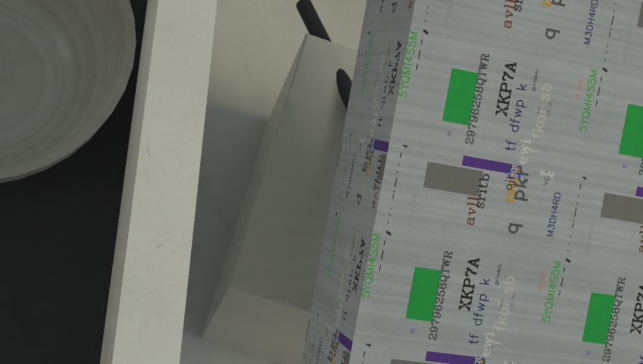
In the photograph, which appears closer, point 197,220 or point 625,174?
point 625,174

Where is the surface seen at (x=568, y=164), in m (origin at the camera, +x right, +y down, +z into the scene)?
(0.064, -0.005, 0.281)

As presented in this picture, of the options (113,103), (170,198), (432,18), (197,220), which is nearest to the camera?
(170,198)

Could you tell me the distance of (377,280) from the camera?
0.886ft

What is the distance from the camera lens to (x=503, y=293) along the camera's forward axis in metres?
0.280

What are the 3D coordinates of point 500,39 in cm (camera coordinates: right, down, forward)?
(4.5, -3.6, 27.2)

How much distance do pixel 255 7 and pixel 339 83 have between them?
0.372 feet

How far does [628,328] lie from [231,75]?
0.245 metres

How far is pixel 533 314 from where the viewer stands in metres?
0.283

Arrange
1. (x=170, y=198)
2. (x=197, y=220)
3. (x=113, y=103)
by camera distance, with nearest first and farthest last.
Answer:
(x=170, y=198) → (x=113, y=103) → (x=197, y=220)

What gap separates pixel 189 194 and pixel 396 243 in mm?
64

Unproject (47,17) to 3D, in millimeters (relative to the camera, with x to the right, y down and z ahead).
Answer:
(-118, -71, 467)

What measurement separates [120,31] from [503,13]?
214 millimetres

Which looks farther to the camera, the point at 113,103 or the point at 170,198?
the point at 113,103

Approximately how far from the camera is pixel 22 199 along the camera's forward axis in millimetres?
446

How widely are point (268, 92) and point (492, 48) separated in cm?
22.4

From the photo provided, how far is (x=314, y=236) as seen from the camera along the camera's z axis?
379 mm

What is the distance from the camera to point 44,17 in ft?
1.534

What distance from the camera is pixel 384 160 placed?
0.269 metres

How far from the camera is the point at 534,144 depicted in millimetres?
278

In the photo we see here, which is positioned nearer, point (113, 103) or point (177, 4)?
point (177, 4)

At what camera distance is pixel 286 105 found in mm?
395
